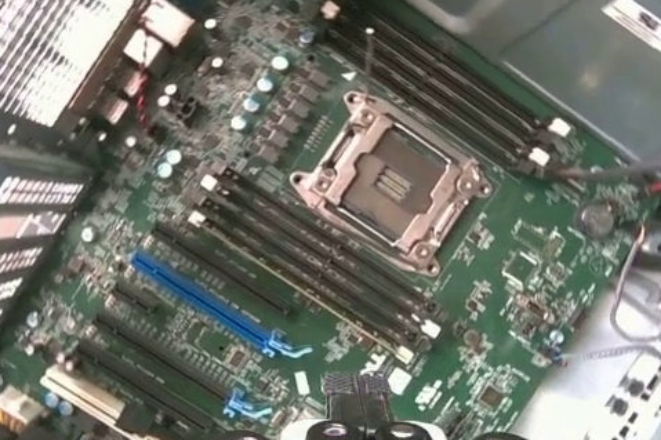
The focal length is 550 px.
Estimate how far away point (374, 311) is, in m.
0.316
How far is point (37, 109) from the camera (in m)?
0.250
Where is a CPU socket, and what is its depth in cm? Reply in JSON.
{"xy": [388, 181], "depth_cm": 31.8}
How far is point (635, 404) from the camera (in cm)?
34.2
